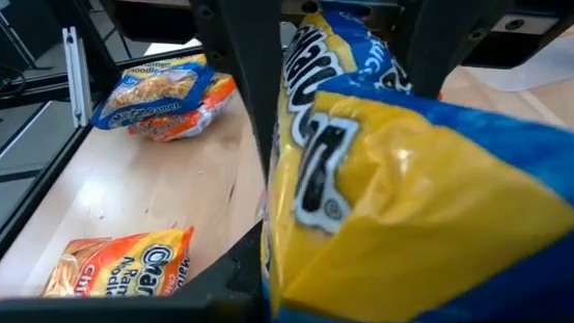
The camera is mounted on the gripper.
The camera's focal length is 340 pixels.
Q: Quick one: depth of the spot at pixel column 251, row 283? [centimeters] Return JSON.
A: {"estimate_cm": 6.2}
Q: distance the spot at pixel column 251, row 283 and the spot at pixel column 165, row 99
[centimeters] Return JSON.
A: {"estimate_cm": 35.7}
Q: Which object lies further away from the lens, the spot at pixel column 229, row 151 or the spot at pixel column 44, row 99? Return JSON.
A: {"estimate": "spot at pixel column 44, row 99"}
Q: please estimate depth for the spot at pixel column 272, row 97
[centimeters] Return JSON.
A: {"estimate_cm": 10.9}
